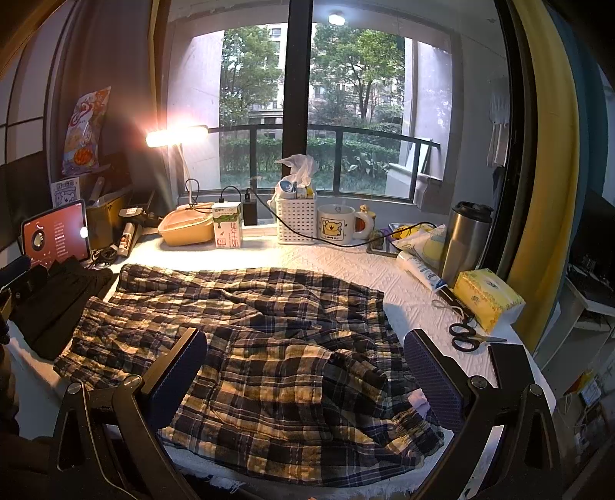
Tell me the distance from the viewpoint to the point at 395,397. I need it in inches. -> approx. 7.4 inches
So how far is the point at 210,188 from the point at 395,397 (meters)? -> approx. 2.391 meters
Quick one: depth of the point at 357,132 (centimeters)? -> approx. 191.2 centimeters
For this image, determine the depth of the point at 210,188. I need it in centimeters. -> approx. 215.6 centimeters
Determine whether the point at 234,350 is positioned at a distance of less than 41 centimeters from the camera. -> yes
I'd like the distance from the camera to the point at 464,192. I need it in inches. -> approx. 69.4 inches
